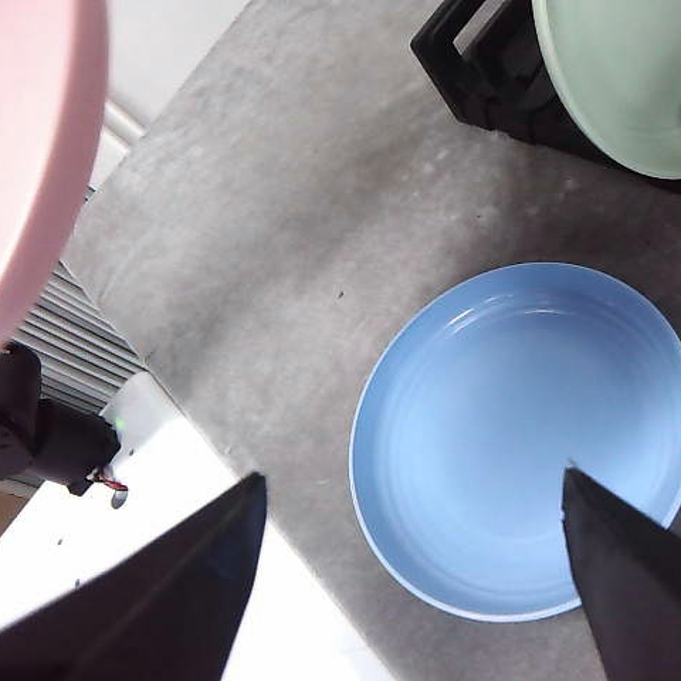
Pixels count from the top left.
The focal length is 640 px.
If you ran np.flipud on the photo, which side would the pale green plate at 629,63 appear on, left or right?
right
Would the test x > width / 2 evaluate to true for the pink plate at 26,60?
no
